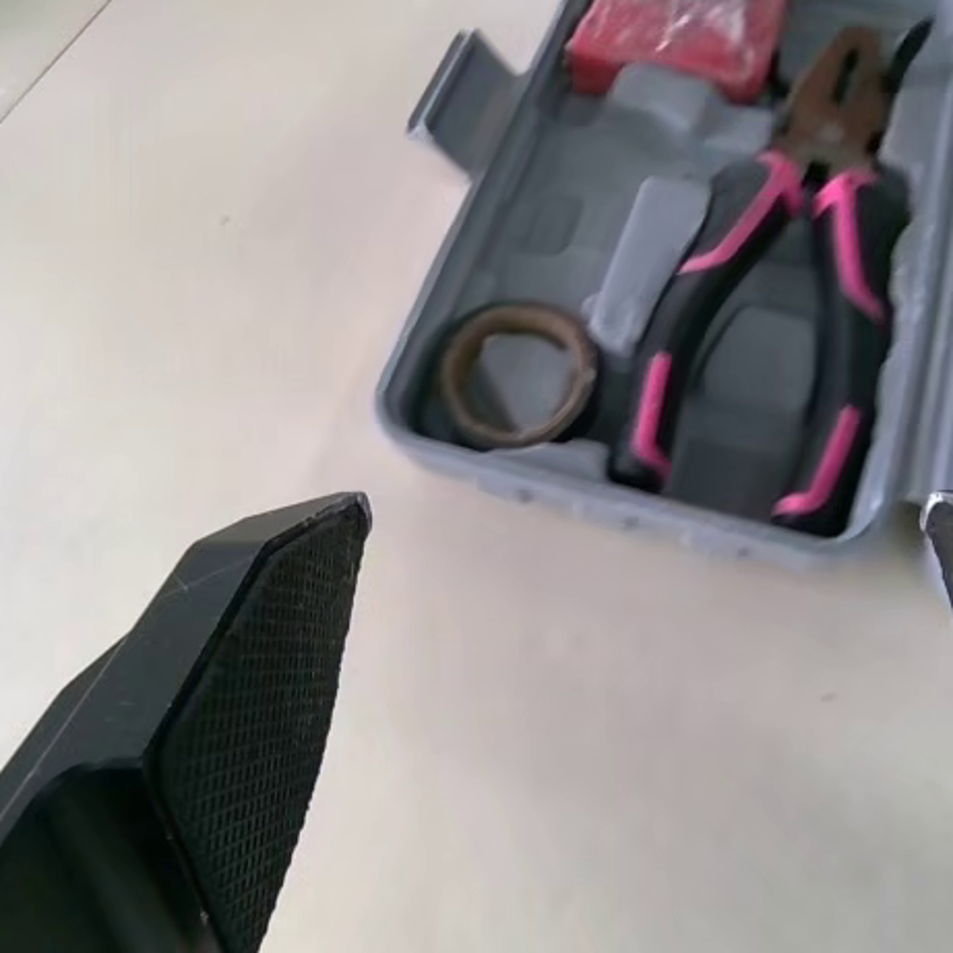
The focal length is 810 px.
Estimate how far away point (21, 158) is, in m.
0.276
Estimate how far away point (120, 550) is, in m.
0.203
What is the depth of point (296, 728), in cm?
7.7
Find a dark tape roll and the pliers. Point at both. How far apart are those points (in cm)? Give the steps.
Dark tape roll: pixel (552, 323), depth ≈ 20.8 cm
Pliers: pixel (817, 166), depth ≈ 21.9 cm
Offset across the image ≈ 8.5 cm
Depth offset = 21.9 - 20.8 = 1.1 cm
Straight-line distance = √(offset across the image² + depth offset²) = √(8.5² + 1.1²) = 8.6 cm
